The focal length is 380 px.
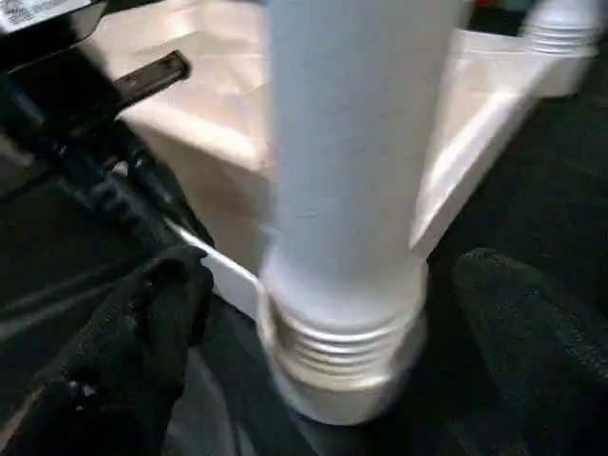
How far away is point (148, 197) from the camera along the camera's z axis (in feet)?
0.62

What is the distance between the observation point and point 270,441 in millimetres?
142

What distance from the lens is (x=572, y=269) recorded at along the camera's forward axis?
20.3 cm

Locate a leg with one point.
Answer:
(351, 171)

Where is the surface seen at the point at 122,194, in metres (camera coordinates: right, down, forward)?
(-0.091, -0.019, 0.186)

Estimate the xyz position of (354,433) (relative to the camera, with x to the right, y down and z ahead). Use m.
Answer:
(0.019, 0.078, 0.144)

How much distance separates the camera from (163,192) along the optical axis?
0.19 meters

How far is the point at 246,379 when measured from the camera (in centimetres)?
15.9

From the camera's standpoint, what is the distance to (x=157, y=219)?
0.19 m

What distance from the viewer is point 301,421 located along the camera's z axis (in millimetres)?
147

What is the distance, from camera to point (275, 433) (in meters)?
0.14
